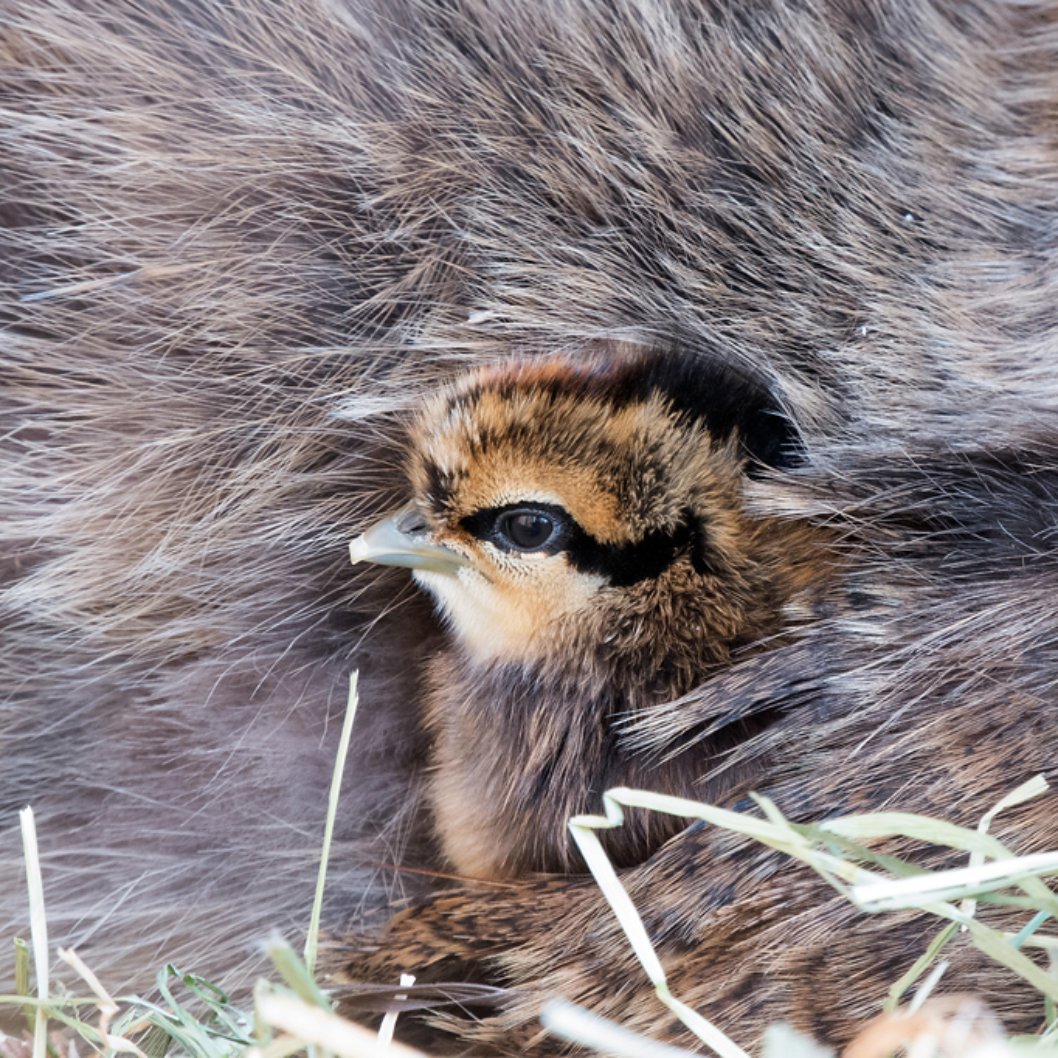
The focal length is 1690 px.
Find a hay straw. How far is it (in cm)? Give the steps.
Location: (329, 822)
Opposite edges: (311, 975), (357, 670)
Size in the image = √((357 − 311)² + (975 − 670)²) = 308 px
Actual size ≈ 3.2 cm
Distance = focal length × actual size / size in the image = 1690 × 3.2 / 308 = 17.6 cm
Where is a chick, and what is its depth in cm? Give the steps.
Location: (584, 584)
Opposite edges: (495, 877), (653, 356)
Size in the image = √((653 − 495)² + (877 − 356)²) = 544 px
Actual size ≈ 5.9 cm
Distance = focal length × actual size / size in the image = 1690 × 5.9 / 544 = 18.3 cm
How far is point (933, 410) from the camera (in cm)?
17.4
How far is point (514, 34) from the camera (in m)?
0.184
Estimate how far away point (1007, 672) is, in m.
0.170
